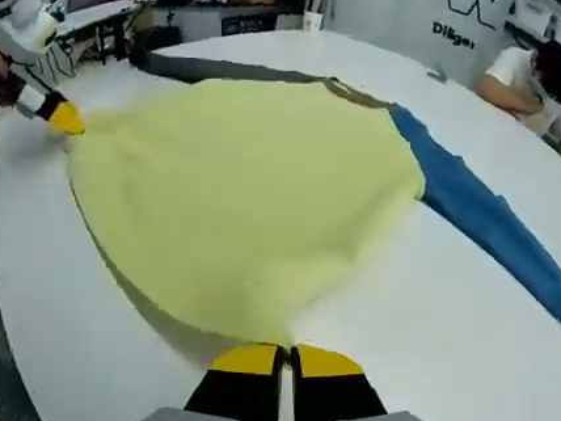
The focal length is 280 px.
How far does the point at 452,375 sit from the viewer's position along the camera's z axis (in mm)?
149

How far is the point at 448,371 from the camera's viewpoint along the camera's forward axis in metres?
0.152

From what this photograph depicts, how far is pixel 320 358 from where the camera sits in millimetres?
88

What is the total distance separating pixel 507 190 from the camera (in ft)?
0.941

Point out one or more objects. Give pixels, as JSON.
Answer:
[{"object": "white table", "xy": [434, 349]}, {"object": "yellow garment", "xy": [237, 179]}]

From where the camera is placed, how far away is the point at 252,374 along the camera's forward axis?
77 millimetres
